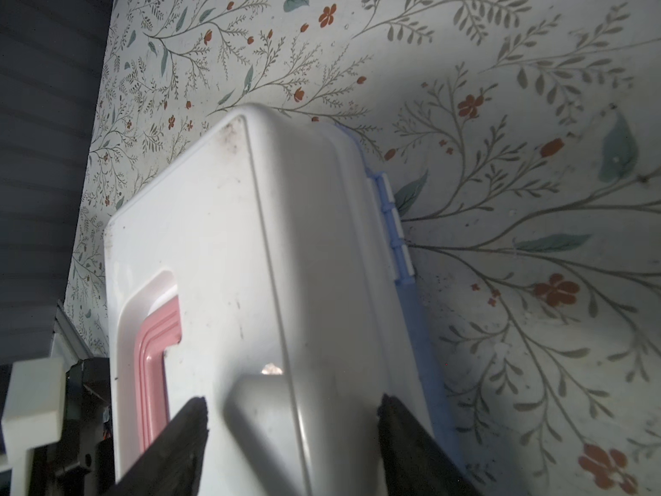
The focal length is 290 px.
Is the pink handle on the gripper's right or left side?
left
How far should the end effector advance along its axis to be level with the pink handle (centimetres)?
about 4.7 cm
